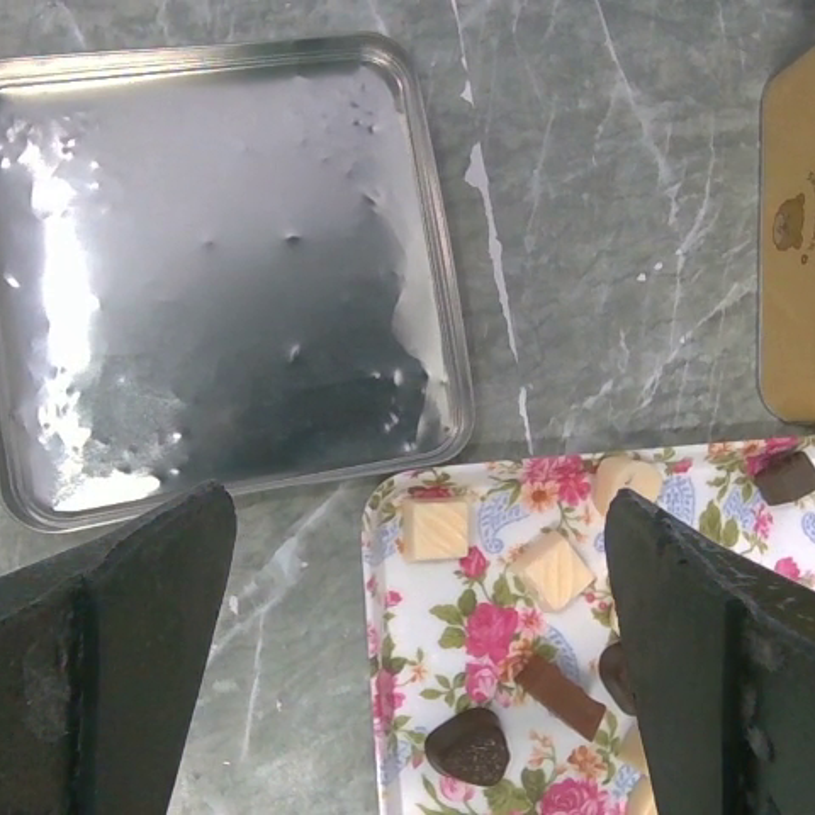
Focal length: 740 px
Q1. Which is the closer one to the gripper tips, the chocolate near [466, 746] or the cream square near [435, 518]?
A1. the cream square

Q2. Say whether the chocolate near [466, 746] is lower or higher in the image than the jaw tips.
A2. lower

